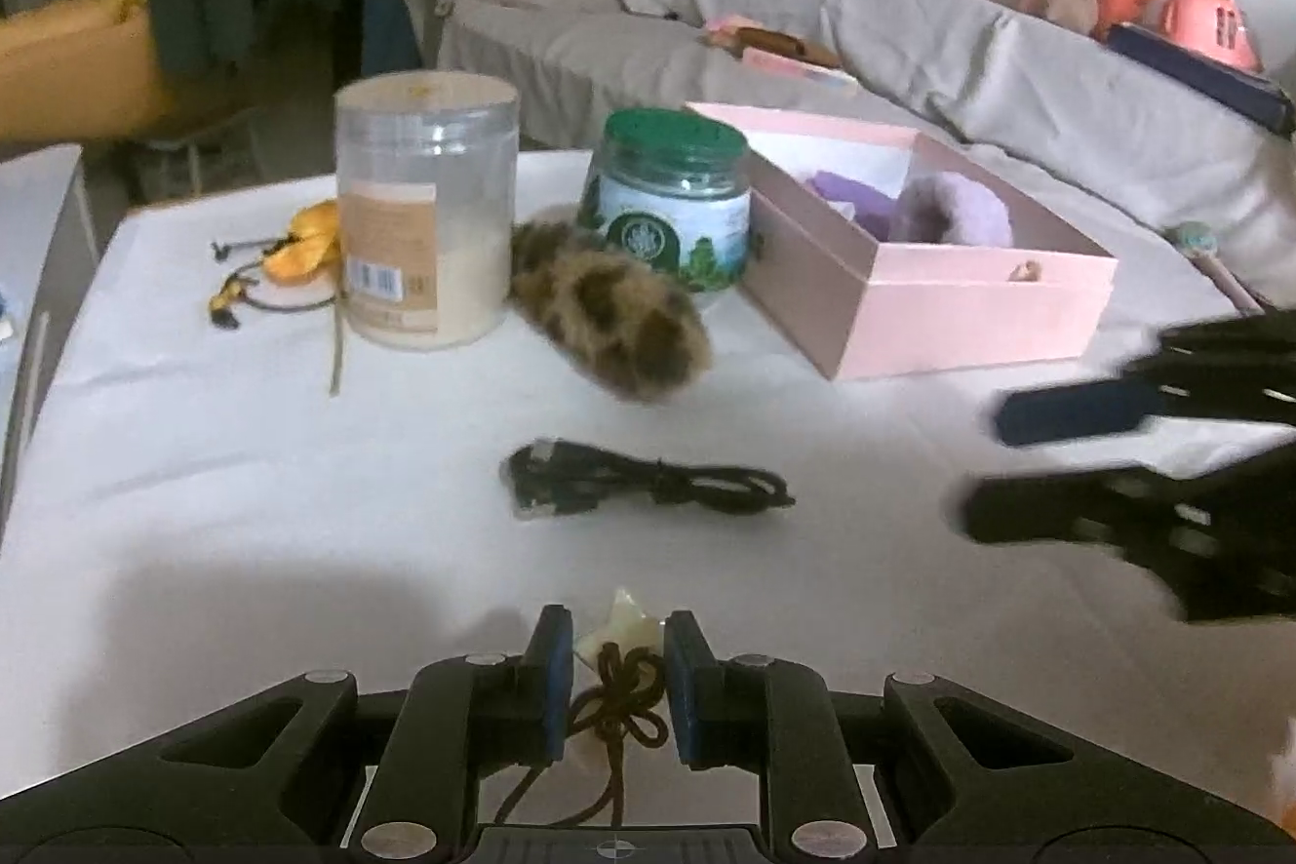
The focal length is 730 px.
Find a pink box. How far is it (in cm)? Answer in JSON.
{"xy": [867, 307], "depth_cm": 28.7}
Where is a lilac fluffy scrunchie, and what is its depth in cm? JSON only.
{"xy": [943, 206], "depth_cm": 32.1}
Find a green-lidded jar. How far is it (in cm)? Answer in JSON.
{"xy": [667, 192], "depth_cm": 29.5}
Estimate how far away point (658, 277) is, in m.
0.272
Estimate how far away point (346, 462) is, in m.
0.239
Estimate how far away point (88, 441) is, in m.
0.230
